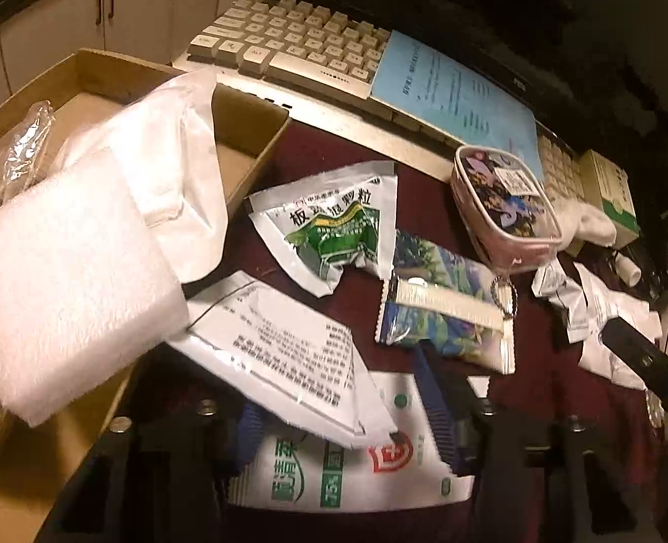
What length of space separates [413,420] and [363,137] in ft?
0.610

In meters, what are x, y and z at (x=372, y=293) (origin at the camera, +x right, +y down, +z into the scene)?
(0.019, 0.011, 0.153)

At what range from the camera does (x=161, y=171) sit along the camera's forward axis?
4.13 inches

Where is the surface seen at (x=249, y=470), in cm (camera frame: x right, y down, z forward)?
(-3.2, 7.4, 9.7)

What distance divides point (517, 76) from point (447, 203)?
0.618ft

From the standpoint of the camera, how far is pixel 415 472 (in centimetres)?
11.3

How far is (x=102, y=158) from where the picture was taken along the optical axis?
0.082 metres

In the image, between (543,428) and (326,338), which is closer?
(543,428)

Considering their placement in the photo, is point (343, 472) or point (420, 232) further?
point (420, 232)

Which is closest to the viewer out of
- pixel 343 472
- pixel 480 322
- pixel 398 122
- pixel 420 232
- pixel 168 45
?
pixel 343 472

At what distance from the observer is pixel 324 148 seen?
196 mm

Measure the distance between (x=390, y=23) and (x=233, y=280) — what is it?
0.283 meters

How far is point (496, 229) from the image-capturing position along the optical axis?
6.17 inches

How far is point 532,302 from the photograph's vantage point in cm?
18.9

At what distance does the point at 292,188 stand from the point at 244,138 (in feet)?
0.157

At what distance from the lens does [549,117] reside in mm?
258

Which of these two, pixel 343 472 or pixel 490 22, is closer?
pixel 343 472

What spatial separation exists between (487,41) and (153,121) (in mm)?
294

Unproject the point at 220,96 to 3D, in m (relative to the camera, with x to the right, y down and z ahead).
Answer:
(-0.064, -0.095, 0.144)

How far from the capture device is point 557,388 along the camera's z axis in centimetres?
16.1

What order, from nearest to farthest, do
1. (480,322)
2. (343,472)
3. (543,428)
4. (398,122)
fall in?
(543,428) → (343,472) → (480,322) → (398,122)

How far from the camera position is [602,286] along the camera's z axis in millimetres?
224

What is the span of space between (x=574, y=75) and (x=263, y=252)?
34.3 cm
